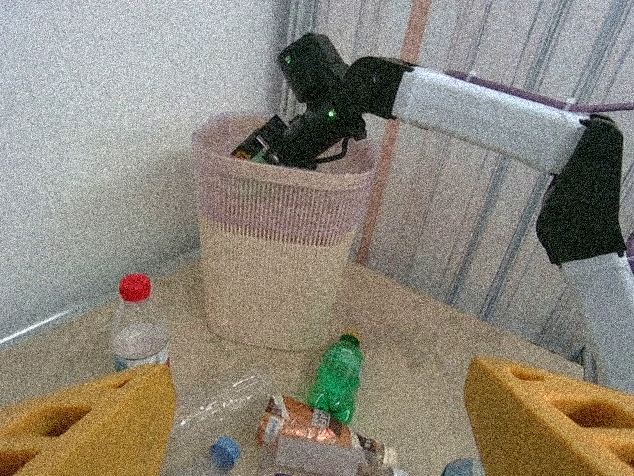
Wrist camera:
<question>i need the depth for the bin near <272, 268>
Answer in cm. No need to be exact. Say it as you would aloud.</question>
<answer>Fifty-three centimetres.</answer>
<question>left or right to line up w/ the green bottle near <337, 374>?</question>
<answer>Right.</answer>
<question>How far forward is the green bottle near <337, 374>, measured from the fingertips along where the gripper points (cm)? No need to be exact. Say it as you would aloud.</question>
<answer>Thirty-one centimetres.</answer>
